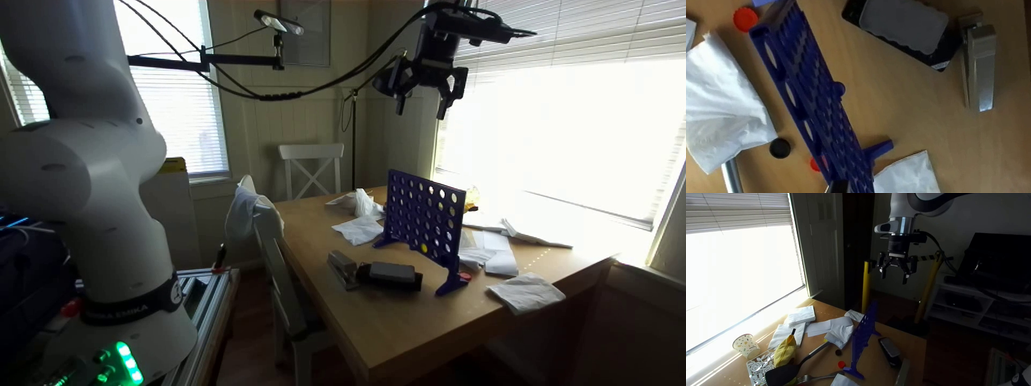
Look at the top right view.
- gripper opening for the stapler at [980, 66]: 4 cm.
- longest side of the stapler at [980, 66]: 14 cm.
